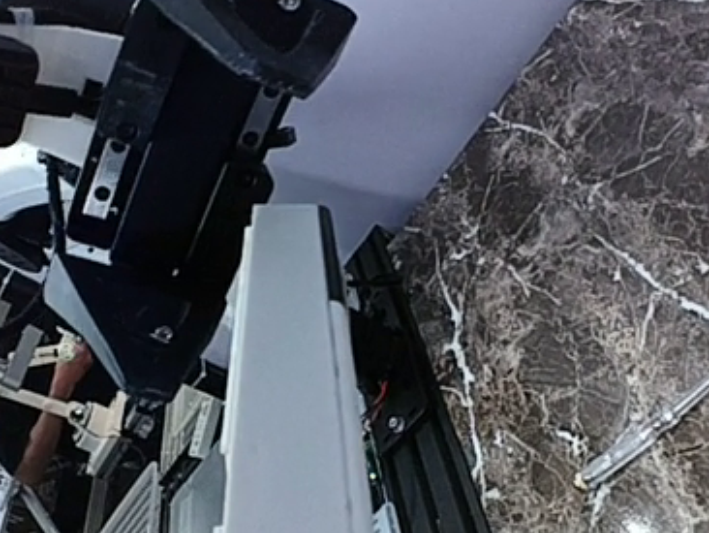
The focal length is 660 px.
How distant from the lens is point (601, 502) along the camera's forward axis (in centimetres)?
35.8

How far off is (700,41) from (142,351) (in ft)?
1.55

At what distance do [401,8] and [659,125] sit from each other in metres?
0.32

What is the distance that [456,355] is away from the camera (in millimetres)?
551

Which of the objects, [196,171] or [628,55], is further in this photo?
[628,55]

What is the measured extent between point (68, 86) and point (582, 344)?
1.176 feet

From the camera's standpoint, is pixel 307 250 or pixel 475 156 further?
pixel 475 156

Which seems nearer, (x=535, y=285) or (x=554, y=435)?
(x=554, y=435)

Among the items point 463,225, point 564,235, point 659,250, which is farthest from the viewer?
point 463,225

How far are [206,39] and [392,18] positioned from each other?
0.55 meters

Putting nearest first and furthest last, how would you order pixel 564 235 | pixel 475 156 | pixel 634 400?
pixel 634 400 < pixel 564 235 < pixel 475 156

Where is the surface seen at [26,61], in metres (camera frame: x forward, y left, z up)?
(0.187, 0.104, 0.067)

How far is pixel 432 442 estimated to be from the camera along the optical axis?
51.9 centimetres

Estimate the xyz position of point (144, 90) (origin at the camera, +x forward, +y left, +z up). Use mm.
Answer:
(201, 67, 57)

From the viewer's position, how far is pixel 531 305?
0.50m

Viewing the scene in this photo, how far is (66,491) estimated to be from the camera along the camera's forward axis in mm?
3461

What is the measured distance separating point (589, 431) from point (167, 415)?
928 mm

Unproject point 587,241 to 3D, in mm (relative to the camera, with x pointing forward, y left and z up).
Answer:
(475, -174, 19)

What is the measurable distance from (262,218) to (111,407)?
134.0 cm

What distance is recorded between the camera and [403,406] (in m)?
0.56

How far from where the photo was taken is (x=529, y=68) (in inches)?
26.02

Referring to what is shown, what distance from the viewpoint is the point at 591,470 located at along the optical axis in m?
0.36

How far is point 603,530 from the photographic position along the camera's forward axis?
0.35 metres
